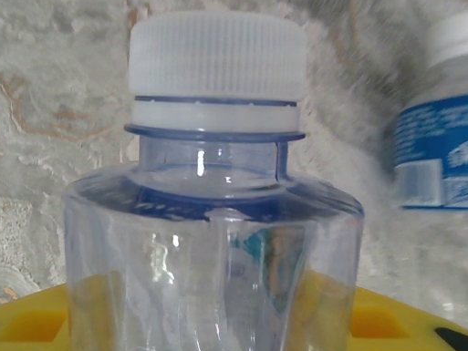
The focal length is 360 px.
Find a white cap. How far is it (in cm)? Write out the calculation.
Position in the image: (454, 37)
Opposite edges: (450, 17), (461, 56)
Size in the image = √((461 − 450)² + (56 − 17)²) = 41 px
Actual size ≈ 1.9 cm
Depth = focal length × actual size ÷ size in the image = 360 × 1.9 ÷ 41 = 16.7 cm
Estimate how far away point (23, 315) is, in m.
0.066
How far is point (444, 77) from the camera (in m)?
0.162
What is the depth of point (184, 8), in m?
0.196
